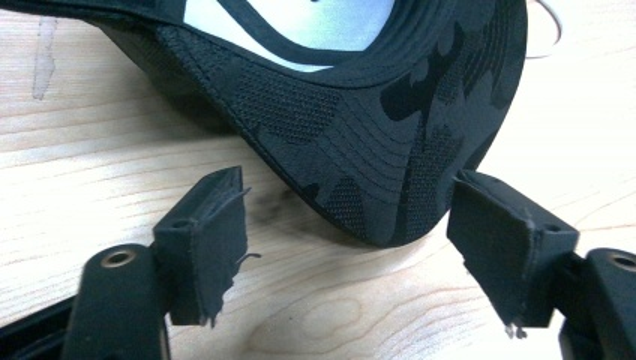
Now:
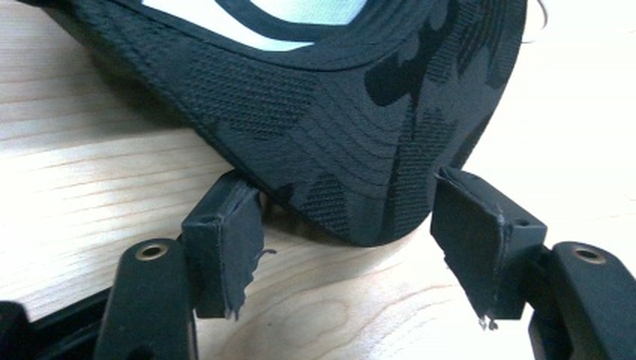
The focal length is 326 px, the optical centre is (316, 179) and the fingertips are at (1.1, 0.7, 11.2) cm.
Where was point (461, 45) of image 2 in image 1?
[466, 69]
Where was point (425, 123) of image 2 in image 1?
[434, 138]
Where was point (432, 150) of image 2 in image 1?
[441, 163]
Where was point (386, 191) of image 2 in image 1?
[399, 197]
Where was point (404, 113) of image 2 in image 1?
[415, 128]
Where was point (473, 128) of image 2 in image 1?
[479, 144]
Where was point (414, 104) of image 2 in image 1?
[424, 120]
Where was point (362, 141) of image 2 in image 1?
[378, 151]
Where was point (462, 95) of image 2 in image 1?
[468, 114]
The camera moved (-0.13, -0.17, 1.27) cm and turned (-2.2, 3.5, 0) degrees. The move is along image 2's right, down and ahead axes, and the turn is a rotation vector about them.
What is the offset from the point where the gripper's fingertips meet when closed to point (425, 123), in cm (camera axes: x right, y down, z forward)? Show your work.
Match in image 1: (434, 138)
Lens distortion: small
Without the rotation = (434, 138) rotated by (2.2, -3.5, 0) degrees = (413, 126)
Disparity in x = 413 − 425 = -12 px
Pixels from centre = 413 − 316 = 97 px
Depth = (focal length × move right − pixels from centre × move ahead) / disparity = (326 × (-0.13) − 97 × 1.27) / (-12) = (-42.38 − 123.19) / (-12) = -165.57 / (-12) = 13.8 cm
Right of the camera = (x − centre x) × depth / focal length = (425 − 316) × 13.8 / 326 = 4.6 cm
Down from the camera = (y − centre y) × depth / focal length = (123 − 179) × 13.8 / 326 = -2.4 cm
From the fingertips = (right, down, depth) − fingertips = (4.6, -2.4, 13.8) − (1.1, 0.7, 11.2) = (3.5, -3.1, 2.6) cm
Would closing now pinch that exact spot? no
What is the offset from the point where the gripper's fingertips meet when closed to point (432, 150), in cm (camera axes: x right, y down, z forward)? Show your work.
Match in image 1: (441, 163)
Lens distortion: small
Without the rotation = (441, 163) rotated by (2.2, -3.5, 0) degrees = (419, 151)
Disparity in x = 419 − 432 = -13 px
Pixels from centre = 419 − 316 = 103 px
Depth = (focal length × move right − pixels from centre × move ahead) / disparity = (326 × (-0.13) − 103 × 1.27) / (-13) = (-42.38 − 130.81) / (-13) = -173.19 / (-13) = 13.3 cm
Right of the camera = (x − centre x) × depth / focal length = (432 − 316) × 13.3 / 326 = 4.7 cm
Down from the camera = (y − centre y) × depth / focal length = (150 − 179) × 13.3 / 326 = -1.2 cm
From the fingertips = (right, down, depth) − fingertips = (4.7, -1.2, 13.3) − (1.1, 0.7, 11.2) = (3.6, -1.9, 2.1) cm
Would closing now pinch that exact spot? no
